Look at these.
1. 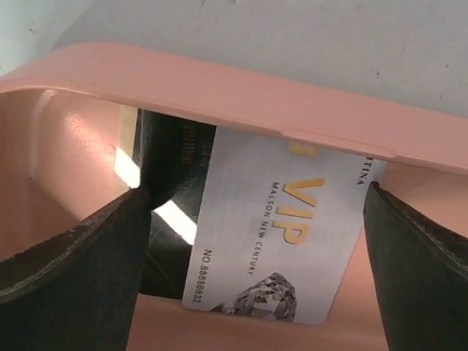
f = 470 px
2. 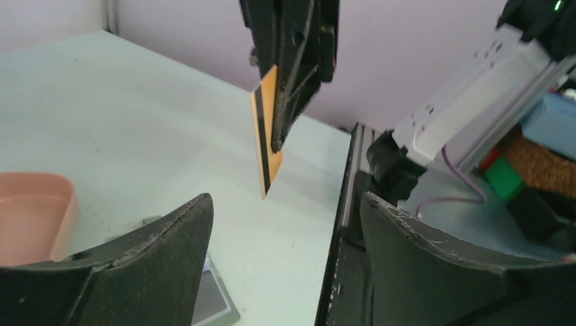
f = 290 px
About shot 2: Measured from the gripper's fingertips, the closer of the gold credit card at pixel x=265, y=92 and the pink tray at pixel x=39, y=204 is the gold credit card.
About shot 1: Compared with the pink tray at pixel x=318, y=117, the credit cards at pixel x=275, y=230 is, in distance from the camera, farther.
